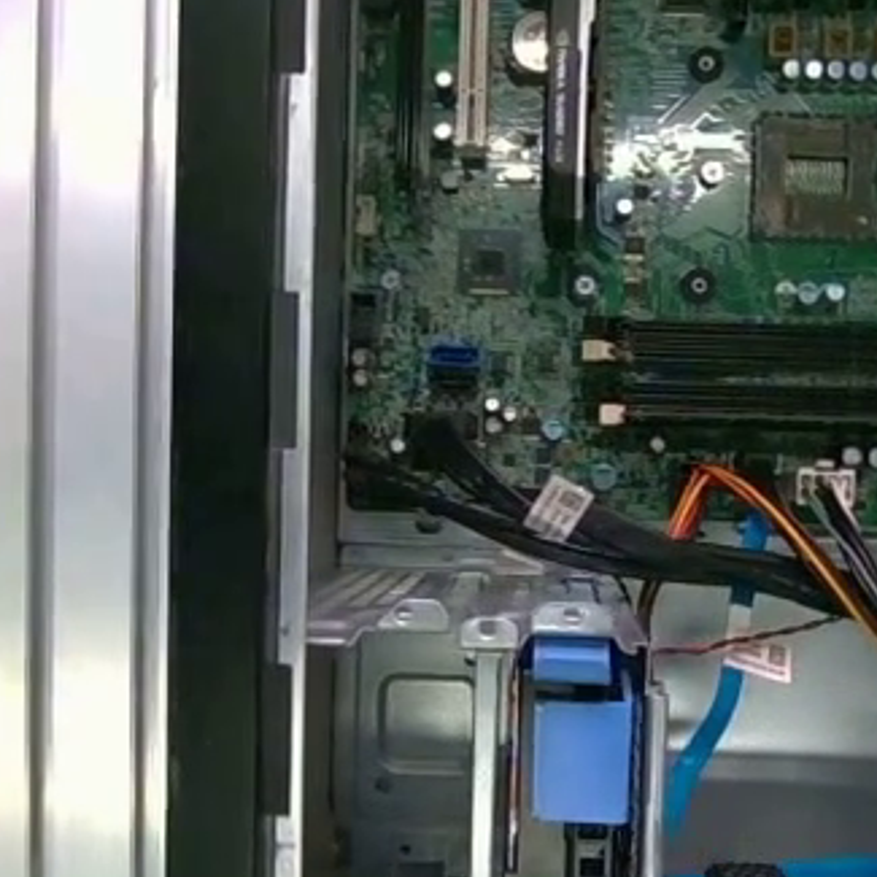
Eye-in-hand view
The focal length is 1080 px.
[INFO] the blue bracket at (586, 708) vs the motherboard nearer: The blue bracket
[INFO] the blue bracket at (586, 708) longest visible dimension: 41 mm
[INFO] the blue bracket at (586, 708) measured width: 22 mm
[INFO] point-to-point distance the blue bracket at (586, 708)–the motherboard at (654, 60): 237 mm
